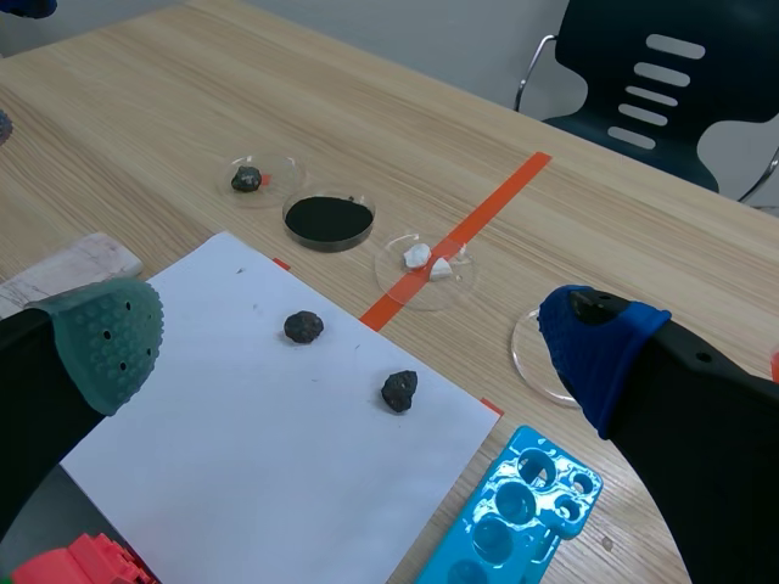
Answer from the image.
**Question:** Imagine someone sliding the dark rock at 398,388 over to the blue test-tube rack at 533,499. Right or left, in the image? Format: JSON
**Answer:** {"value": "right"}

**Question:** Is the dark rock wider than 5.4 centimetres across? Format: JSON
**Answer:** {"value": false}

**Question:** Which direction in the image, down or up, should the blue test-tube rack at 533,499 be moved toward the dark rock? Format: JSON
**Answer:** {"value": "up"}

